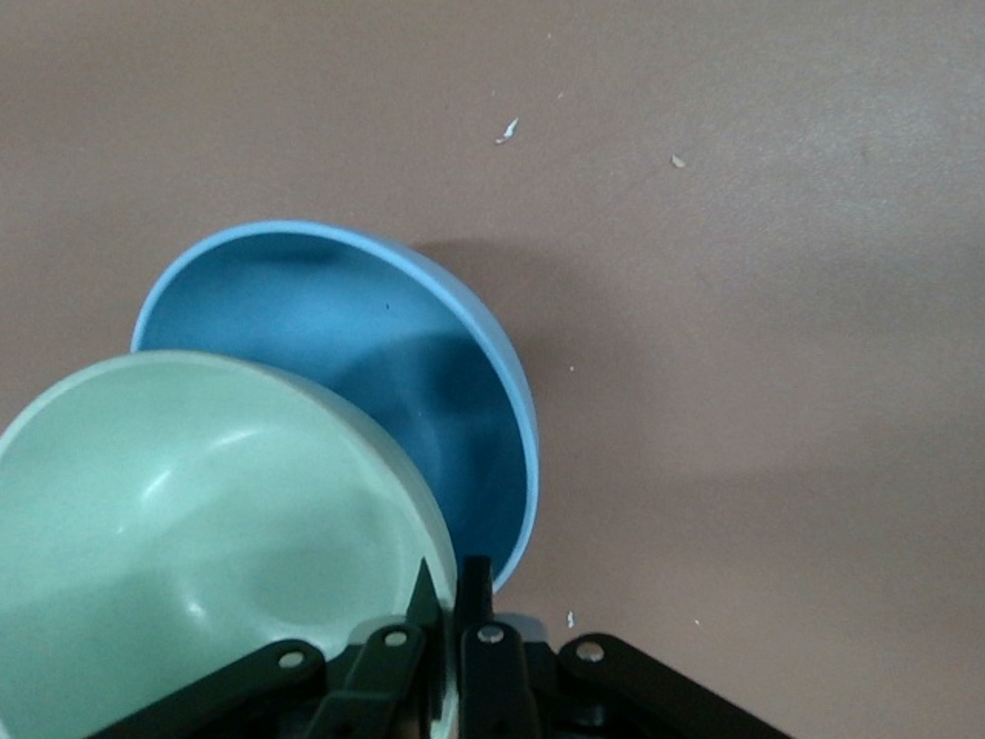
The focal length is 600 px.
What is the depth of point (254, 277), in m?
0.190
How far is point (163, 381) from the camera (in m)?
0.159
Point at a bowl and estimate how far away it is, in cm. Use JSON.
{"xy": [343, 308], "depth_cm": 21.3}
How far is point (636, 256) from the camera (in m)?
0.209
